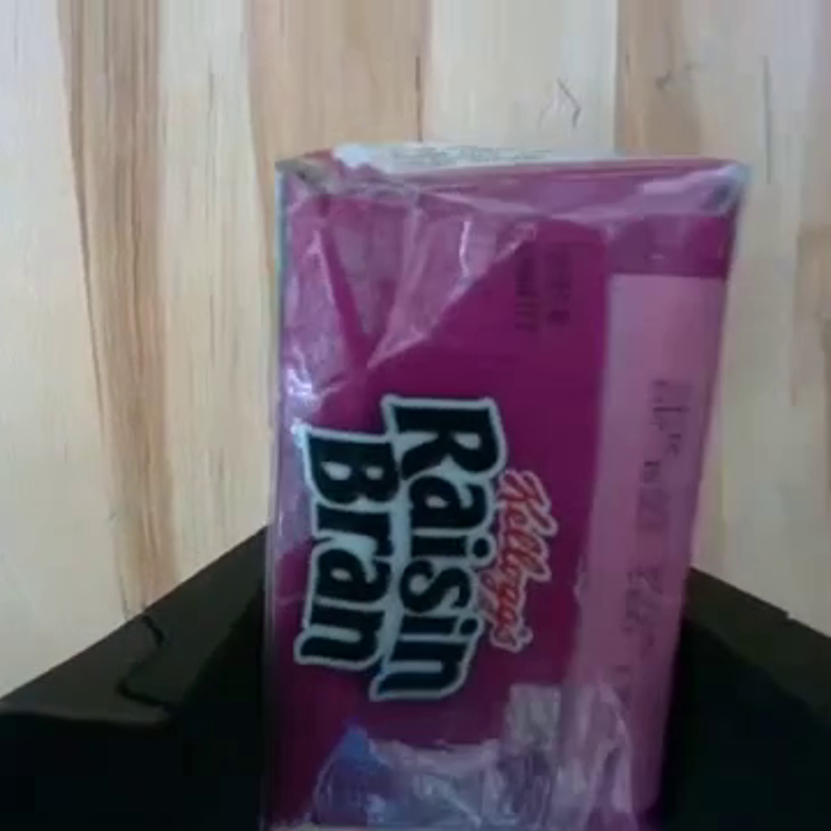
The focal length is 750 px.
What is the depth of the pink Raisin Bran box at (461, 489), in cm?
7.0
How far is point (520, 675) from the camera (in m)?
0.071
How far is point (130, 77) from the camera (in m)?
0.176
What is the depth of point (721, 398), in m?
0.193
